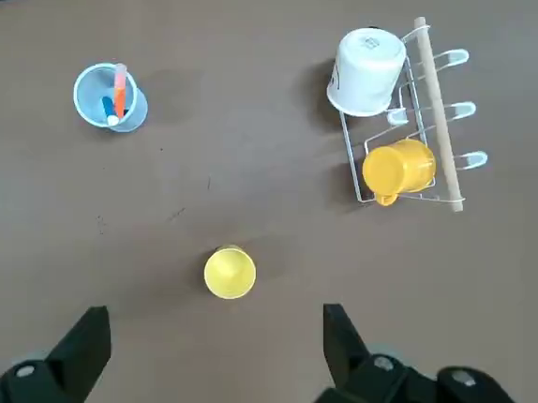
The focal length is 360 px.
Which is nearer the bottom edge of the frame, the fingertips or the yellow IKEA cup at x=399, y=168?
the fingertips

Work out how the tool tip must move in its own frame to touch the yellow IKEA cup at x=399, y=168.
21.0 centimeters to the right, 3.4 centimeters up and 30.8 centimeters forward

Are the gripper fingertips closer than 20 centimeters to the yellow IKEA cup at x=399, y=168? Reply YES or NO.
NO

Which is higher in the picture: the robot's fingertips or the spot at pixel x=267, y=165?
the spot at pixel x=267, y=165

